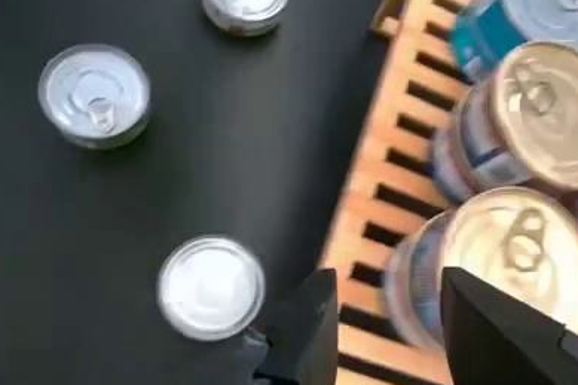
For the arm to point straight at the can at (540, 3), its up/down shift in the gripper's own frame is 7.2 centimeters up.
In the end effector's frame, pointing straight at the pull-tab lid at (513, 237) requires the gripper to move down.
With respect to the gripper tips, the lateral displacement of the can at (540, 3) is 12.0 centimeters to the right.
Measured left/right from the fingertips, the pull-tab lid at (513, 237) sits 7.5 centimeters to the right.
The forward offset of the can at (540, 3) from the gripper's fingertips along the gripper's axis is 23.7 centimeters.
